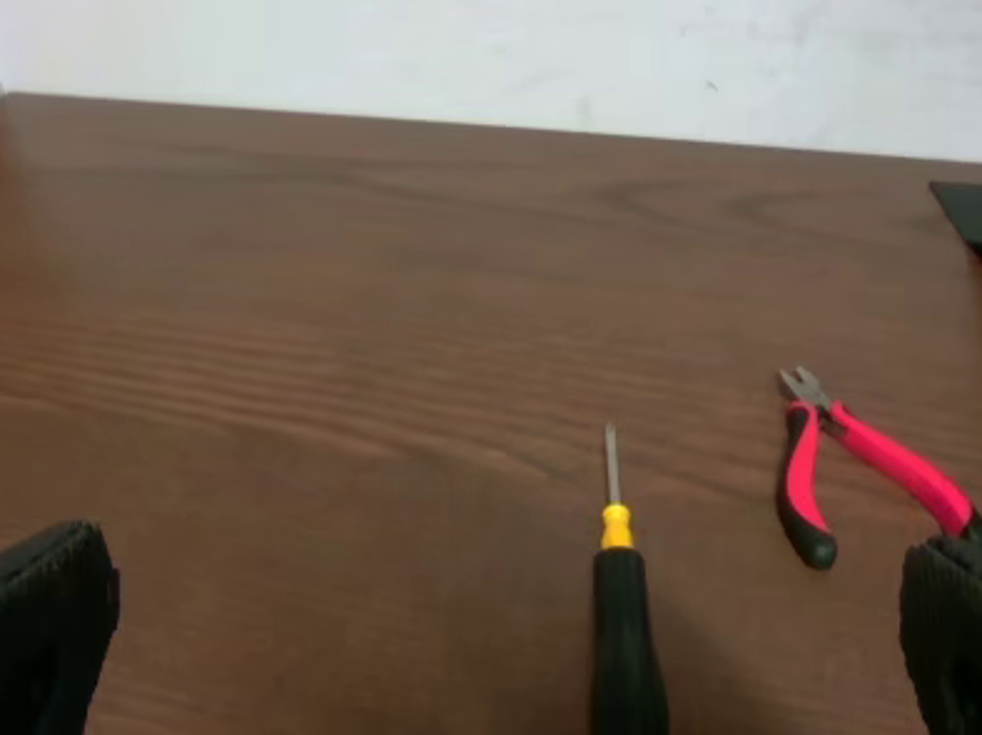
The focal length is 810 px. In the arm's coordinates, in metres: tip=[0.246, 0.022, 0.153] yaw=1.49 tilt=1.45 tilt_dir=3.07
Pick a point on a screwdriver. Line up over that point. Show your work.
Screwdriver: pixel (624, 589)
Spot straight below the gripper: below the picture
Error right in the picture ≈ 0.039 m
Error up in the picture ≈ 0.111 m
Picture right, in the arm's axes = (cos(yaw), sin(yaw)) = (cos(1.49), sin(1.49)) = (0.081, 0.997)
Picture up, in the arm's axes = (-sin(yaw), cos(yaw)) = (-0.997, 0.081)
Move = error right × picture right + error up × picture up = 0.039 × (0.081, 0.997) + 0.111 × (-0.997, 0.081) = (-0.108, 0.048) m
Target = tip + move = (0.246, 0.022) + (-0.108, 0.048) = (0.138, 0.070) m
Distance to move = √((-0.108)² + 0.048²) = 0.118 m
Already lined up (within 0.02 m)? 0.118 ≥ 0.02, so no
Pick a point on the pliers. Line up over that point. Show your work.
Pliers: pixel (893, 459)
Spot straight below the gripper: below the picture
Error right in the picture ≈ 0.155 m
Error up in the picture ≈ 0.174 m
Picture right, in the arm's axes = (cos(yaw), sin(yaw)) = (cos(1.49), sin(1.49)) = (0.081, 0.997)
Picture up, in the arm's axes = (-sin(yaw), cos(yaw)) = (-0.997, 0.081)
Move = error right × picture right + error up × picture up = 0.155 × (0.081, 0.997) + 0.174 × (-0.997, 0.081) = (-0.161, 0.169) m
Target = tip + move = (0.246, 0.022) + (-0.161, 0.169) = (0.085, 0.191) m
Distance to move = √((-0.161)² + 0.169²) = 0.233 m
Already lined up (within 0.02 m)? 0.233 ≥ 0.02, so no
